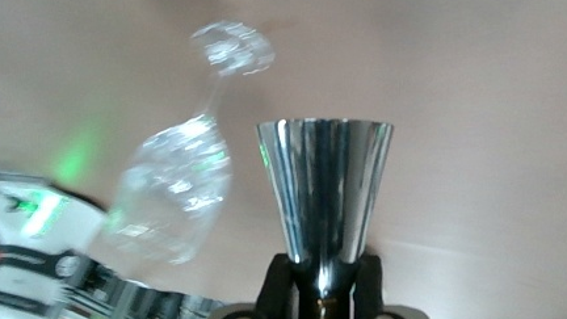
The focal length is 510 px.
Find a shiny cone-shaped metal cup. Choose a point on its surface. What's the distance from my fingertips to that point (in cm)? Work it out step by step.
Where the fingertips would meet: at (325, 304), depth ≈ 16.4 cm
Shiny cone-shaped metal cup: at (324, 164), depth ≈ 13.3 cm
Forward = object depth − fingertip depth = 13.3 − 16.4 = -3.1 cm
Right of the fingertips ≈ 0.2 cm
Down from the fingertips ≈ -4.8 cm
Straight-line distance = √(forward² + right² + down²) = √((-3.1)² + 0.2² + (-4.8)²) = 5.7 cm
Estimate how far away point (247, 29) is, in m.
0.451
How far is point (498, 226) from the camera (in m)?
0.694
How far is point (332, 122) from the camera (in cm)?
13.2
